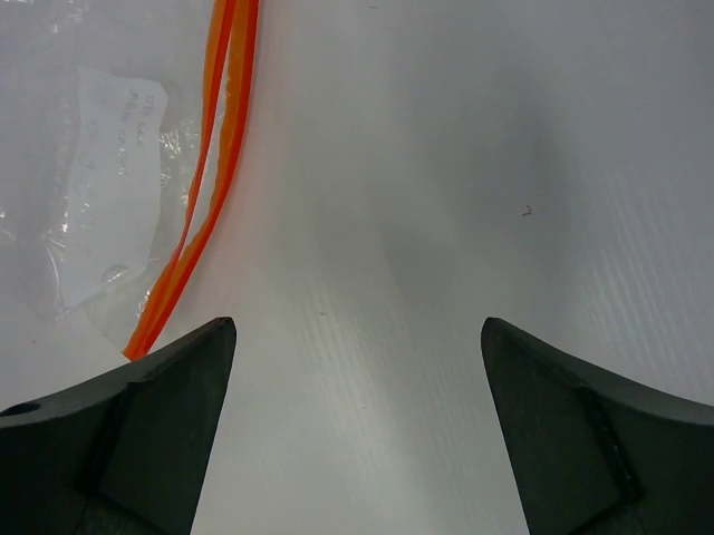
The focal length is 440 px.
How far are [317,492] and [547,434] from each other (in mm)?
192

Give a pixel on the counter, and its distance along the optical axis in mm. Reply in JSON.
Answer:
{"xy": [447, 167], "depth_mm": 214}

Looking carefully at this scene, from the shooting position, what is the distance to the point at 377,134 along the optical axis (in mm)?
222

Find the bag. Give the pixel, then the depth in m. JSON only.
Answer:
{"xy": [45, 223], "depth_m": 0.286}

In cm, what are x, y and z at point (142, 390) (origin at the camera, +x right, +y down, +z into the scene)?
(-4.4, 2.4, 8.8)

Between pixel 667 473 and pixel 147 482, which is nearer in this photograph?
pixel 667 473

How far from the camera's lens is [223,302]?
256 millimetres

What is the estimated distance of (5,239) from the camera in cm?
29.7

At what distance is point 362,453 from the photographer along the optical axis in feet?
0.799

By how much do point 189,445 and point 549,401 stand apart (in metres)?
0.089

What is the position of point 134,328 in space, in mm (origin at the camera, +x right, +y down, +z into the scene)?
(-144, 35, 275)

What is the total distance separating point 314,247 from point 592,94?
15.2cm

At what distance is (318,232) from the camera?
9.28 inches

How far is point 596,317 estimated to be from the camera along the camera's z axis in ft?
0.669

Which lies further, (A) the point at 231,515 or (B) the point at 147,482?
(A) the point at 231,515

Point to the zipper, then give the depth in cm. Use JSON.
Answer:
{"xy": [230, 148], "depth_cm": 24.0}

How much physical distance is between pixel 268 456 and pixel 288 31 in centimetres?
23.9

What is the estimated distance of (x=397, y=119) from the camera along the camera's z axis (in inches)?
8.60

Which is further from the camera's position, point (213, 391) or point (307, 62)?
point (307, 62)

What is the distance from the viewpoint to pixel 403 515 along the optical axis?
24.1 cm
